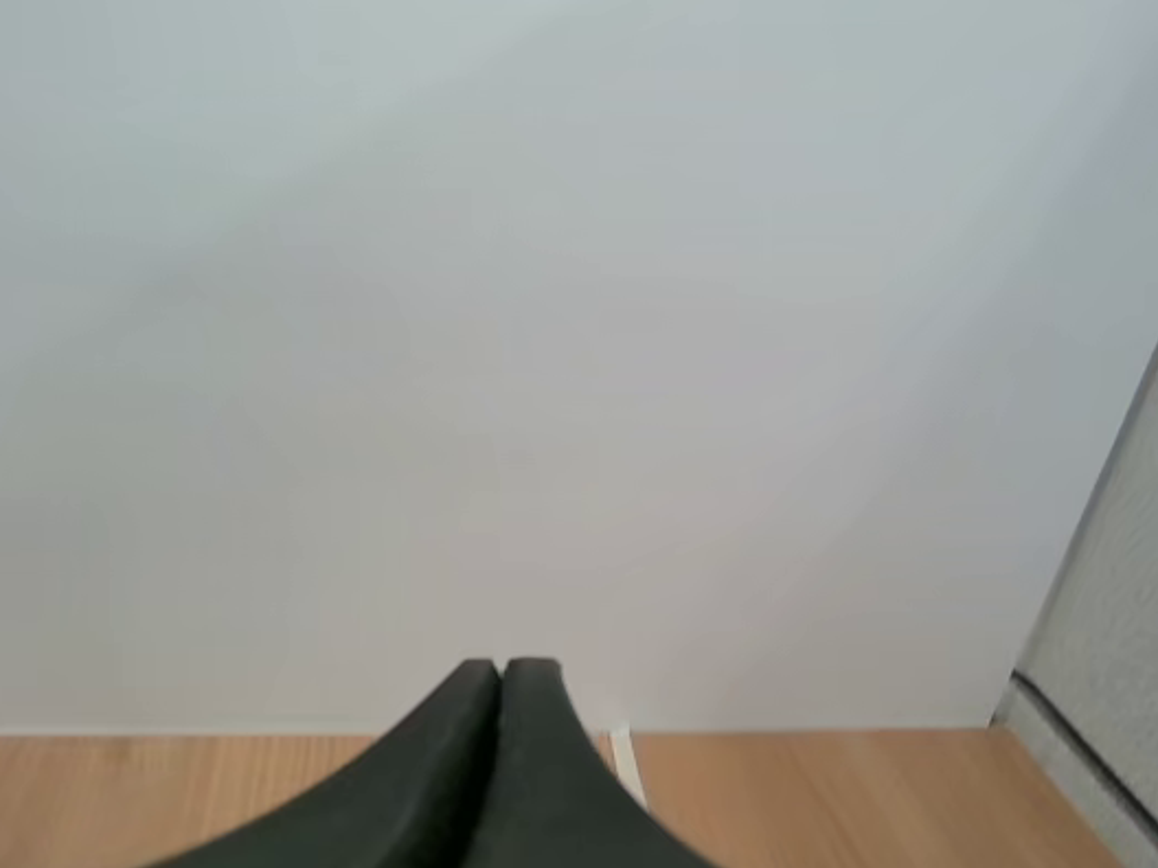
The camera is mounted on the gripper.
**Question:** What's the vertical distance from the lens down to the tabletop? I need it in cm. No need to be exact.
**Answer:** 37

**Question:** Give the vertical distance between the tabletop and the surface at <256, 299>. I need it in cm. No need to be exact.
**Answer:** 25

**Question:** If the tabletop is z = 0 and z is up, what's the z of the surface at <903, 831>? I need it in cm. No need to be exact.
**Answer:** 0

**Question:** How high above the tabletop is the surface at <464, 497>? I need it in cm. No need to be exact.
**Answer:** 16

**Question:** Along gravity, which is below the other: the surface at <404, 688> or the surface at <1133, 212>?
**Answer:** surface at <404, 688>

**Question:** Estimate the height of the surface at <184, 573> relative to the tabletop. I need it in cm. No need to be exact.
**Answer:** 11

